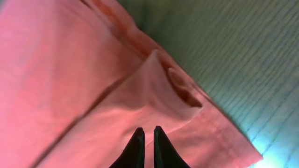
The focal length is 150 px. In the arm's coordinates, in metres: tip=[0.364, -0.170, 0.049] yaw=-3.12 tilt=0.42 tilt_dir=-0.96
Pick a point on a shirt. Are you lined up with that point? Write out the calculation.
Shirt: at (70, 70)
Where the gripper would land: (161, 114)
Offset right in the image ≈ -0.108 m
Offset up in the image ≈ 0.042 m
Image right, in the arm's axes = (cos(yaw), sin(yaw)) = (cos(-3.12), sin(-3.12)) = (-1.000, -0.022)
Image up, in the arm's axes = (-sin(yaw), cos(yaw)) = (0.022, -1.000)
Move = offset right * image right + offset up * image up = -0.108 * (-1.000, -0.022) + 0.042 * (0.022, -1.000) = (0.109, -0.040) m
Goal = tip + move = (0.364, -0.170) + (0.109, -0.040) = (0.473, -0.210) m
Distance to move = sqrt(0.109^2 + (-0.040)^2) = 0.116 m
Lined up (within 0.02 m)? 0.116 >= 0.02, so no
